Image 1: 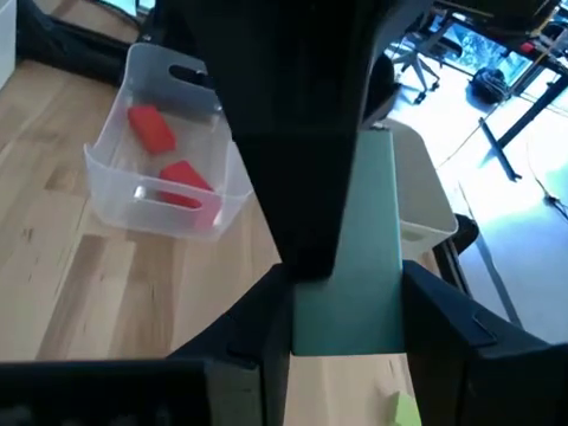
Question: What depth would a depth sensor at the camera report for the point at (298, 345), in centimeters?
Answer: 9.5 centimeters

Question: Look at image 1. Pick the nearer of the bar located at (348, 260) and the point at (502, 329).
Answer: the point at (502, 329)

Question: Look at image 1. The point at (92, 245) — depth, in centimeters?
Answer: 33.9 centimeters

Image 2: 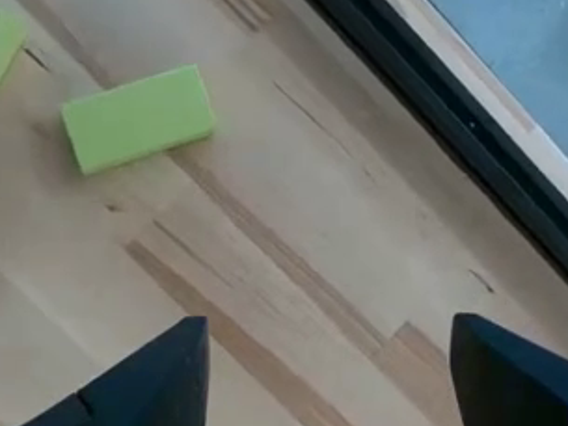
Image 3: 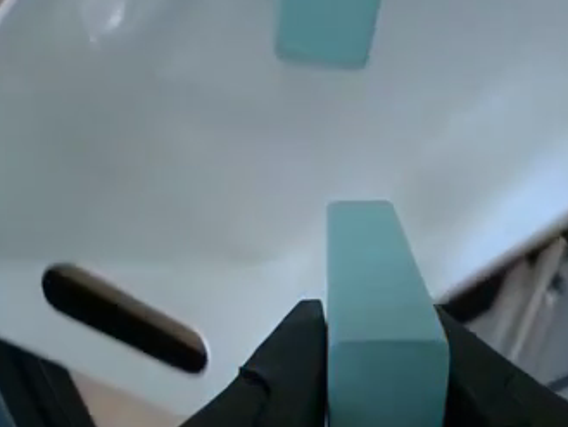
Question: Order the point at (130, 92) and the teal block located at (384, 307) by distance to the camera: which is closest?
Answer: the teal block located at (384, 307)

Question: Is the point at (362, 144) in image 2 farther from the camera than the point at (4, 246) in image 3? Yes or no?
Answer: yes

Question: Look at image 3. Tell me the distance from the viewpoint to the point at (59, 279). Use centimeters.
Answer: 17.1 centimeters

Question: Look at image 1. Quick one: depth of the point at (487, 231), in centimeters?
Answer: 214.7 centimeters

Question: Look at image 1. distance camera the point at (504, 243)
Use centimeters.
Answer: 214.4 centimeters

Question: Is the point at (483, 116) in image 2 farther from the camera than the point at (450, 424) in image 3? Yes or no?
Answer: yes

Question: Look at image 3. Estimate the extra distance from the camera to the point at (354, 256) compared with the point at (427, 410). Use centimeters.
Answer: 2.9 centimeters

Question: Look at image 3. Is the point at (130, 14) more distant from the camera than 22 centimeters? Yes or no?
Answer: no

